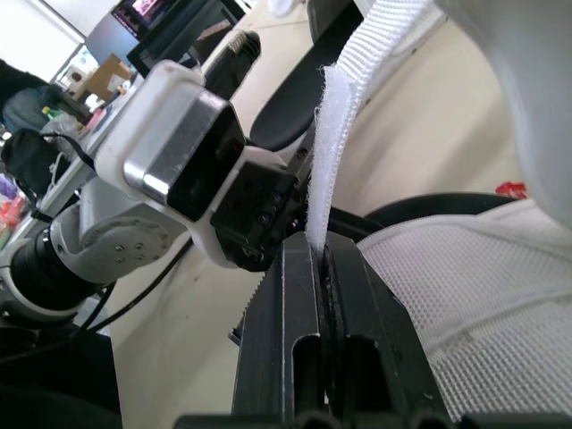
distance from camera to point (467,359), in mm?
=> 82
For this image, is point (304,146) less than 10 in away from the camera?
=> Yes
